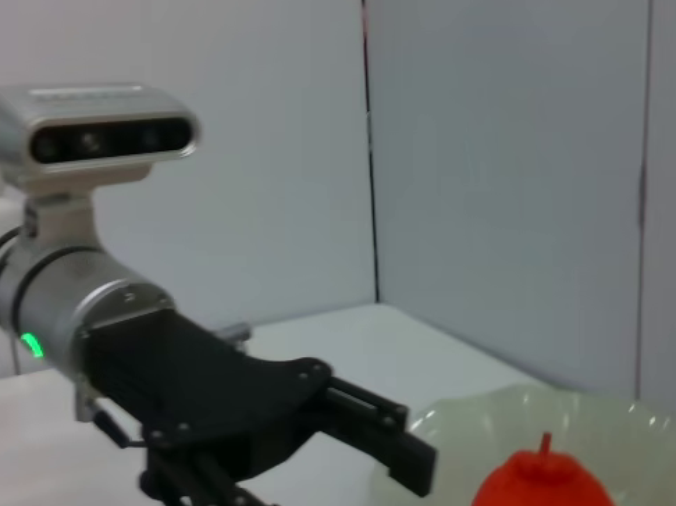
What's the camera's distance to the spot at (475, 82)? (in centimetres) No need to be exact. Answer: 79 cm
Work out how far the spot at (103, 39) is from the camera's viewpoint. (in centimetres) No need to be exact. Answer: 82 cm
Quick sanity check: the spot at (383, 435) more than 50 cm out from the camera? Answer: No
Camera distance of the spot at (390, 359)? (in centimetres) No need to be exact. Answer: 84 cm
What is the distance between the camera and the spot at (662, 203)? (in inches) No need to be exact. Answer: 24 in
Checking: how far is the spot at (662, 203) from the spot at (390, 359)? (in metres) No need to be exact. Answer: 0.32 m
